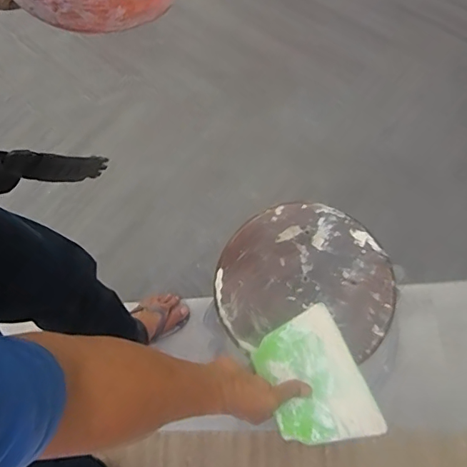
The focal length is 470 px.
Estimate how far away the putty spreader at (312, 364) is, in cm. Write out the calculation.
Edges: (315, 304), (380, 435)
Physical size ~ 19.5 cm
Apparent size = sqrt((380 - 315)**2 + (435 - 304)**2) = 146 px
Depth = focal length * physical size / apparent size = 470 * 19.5 / 146 = 62.8 cm
